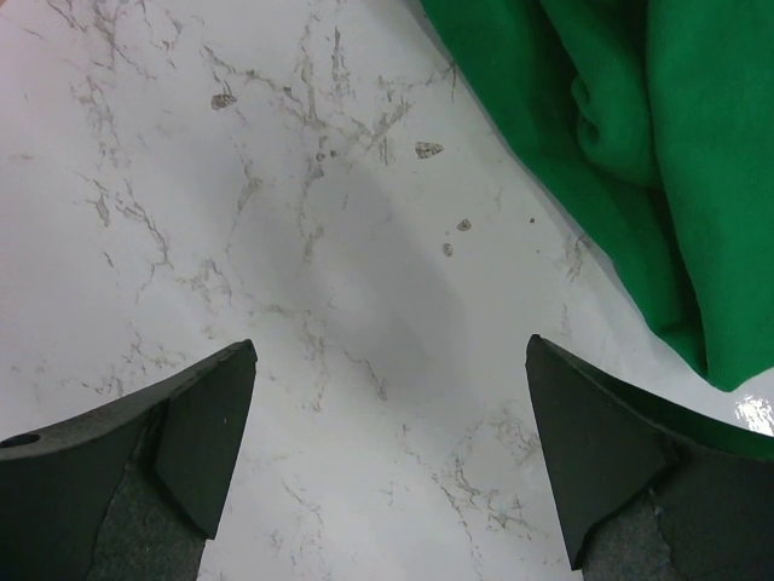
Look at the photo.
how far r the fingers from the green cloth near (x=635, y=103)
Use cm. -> Approximately 10.6 cm.
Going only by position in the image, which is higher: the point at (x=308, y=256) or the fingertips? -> The point at (x=308, y=256).
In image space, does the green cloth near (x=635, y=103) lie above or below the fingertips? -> Above.
